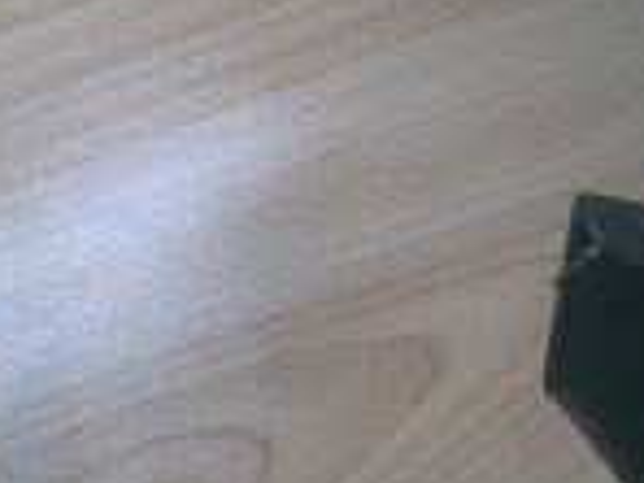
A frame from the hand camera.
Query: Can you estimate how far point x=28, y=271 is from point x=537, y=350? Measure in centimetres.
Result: Approx. 9.0 centimetres
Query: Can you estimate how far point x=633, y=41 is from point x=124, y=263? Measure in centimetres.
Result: Approx. 13.2 centimetres
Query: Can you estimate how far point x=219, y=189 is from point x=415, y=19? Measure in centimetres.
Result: Approx. 6.3 centimetres
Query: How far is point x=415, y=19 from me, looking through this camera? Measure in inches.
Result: Approx. 7.8 inches
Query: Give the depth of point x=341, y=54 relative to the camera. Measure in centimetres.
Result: Approx. 18.7 centimetres
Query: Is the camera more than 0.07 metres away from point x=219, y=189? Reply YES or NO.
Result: YES
